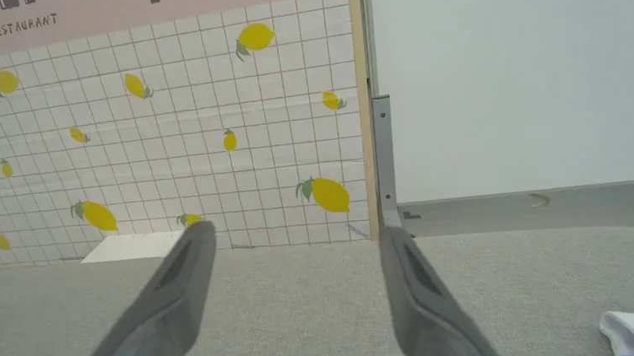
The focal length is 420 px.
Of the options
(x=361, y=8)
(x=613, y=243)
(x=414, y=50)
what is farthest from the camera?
(x=414, y=50)

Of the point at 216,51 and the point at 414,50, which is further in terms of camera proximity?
the point at 414,50

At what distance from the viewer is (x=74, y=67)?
884 millimetres

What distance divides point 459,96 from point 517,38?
0.559ft

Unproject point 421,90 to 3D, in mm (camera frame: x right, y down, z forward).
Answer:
(252, -209, 1041)

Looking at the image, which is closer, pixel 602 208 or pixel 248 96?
pixel 248 96

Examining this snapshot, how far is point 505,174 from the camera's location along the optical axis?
1103 millimetres

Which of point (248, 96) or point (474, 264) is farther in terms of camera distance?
point (248, 96)

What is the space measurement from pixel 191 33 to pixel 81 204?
0.53 m

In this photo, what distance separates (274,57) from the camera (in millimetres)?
849

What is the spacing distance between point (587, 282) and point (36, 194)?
116.2 centimetres

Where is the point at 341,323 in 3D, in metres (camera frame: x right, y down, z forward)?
(0.019, 0.113, 0.319)

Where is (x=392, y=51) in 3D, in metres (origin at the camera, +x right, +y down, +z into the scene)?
(0.176, -0.297, 1.012)

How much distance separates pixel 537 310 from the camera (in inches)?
12.44

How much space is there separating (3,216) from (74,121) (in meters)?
0.40

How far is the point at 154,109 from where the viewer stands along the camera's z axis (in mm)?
908

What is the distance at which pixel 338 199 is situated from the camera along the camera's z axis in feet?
3.12

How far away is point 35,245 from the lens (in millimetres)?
1089

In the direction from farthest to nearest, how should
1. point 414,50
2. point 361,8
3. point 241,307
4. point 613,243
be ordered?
point 414,50 > point 361,8 > point 613,243 > point 241,307

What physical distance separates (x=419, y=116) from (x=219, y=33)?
524 mm

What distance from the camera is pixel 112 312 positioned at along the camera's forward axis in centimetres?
36.4

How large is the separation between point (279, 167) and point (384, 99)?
312 millimetres

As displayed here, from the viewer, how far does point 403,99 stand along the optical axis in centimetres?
105.2
